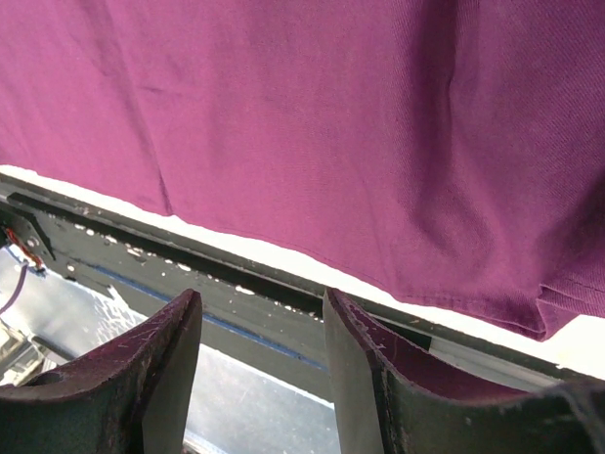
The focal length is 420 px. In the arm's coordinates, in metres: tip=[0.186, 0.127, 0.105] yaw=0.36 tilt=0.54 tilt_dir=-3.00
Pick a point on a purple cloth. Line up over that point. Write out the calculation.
Purple cloth: at (438, 141)
Where the gripper would land: (357, 171)
Offset right in the picture ≈ 0.032 m
Offset up in the picture ≈ 0.026 m
Picture right, in the arm's axes = (cos(yaw), sin(yaw)) = (cos(0.36), sin(0.36)) = (0.936, 0.352)
Picture up, in the arm's axes = (-sin(yaw), cos(yaw)) = (-0.352, 0.936)
Move = offset right × picture right + offset up × picture up = 0.032 × (0.936, 0.352) + 0.026 × (-0.352, 0.936) = (0.021, 0.036) m
Goal = tip + move = (0.186, 0.127) + (0.021, 0.036) = (0.207, 0.163) m
Length of the move = √(0.021² + 0.036²) = 0.042 m
Already lined up (within 0.02 m)? 0.042 ≥ 0.02, so no
